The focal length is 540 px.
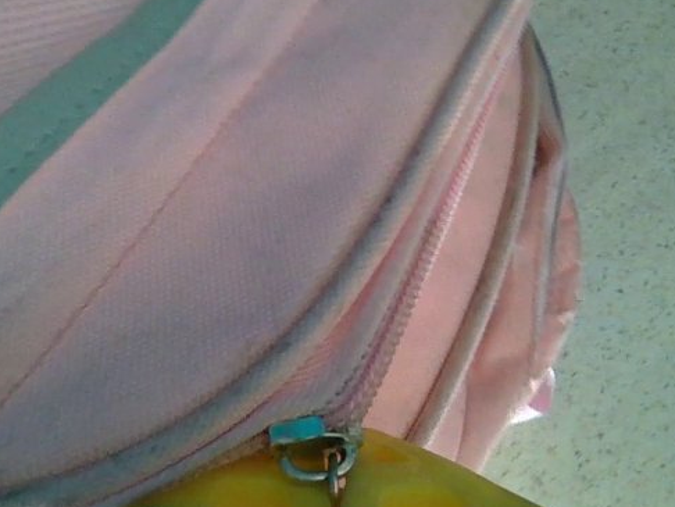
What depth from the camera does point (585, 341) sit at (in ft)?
0.976

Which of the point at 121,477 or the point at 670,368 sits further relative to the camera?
the point at 670,368

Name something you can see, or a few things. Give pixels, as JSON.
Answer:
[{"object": "long zip", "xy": [420, 275]}]

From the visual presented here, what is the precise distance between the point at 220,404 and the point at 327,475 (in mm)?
17

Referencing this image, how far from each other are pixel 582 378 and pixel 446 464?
9.86 inches

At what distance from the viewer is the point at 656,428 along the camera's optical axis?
304 mm

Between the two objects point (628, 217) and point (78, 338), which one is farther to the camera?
point (628, 217)

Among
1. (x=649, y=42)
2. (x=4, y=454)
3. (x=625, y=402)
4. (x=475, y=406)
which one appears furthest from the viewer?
(x=649, y=42)

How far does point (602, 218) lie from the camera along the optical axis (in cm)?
31.9

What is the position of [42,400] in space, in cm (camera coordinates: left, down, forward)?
(4.0, 2.0, 7.2)

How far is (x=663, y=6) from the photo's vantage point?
36.8 cm

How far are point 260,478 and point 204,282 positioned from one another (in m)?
0.030

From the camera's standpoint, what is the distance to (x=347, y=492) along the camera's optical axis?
68mm

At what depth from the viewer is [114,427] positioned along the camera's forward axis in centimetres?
7.1

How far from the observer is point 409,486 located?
0.070 meters

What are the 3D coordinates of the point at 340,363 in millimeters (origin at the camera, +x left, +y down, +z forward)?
(-1, 17, 82)

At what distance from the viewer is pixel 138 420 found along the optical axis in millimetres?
72
